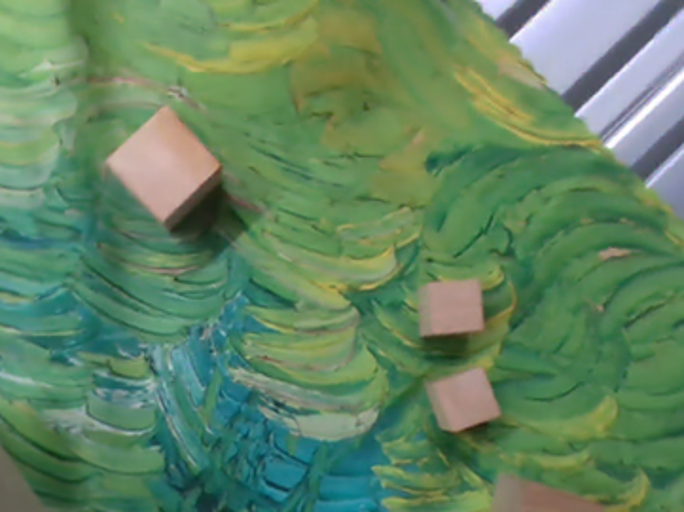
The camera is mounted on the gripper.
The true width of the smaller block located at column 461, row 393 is 2.2 cm.
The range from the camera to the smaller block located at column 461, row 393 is 32.0 cm.
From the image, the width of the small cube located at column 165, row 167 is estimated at 3.2 cm.
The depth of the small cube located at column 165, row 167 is 31.0 cm.
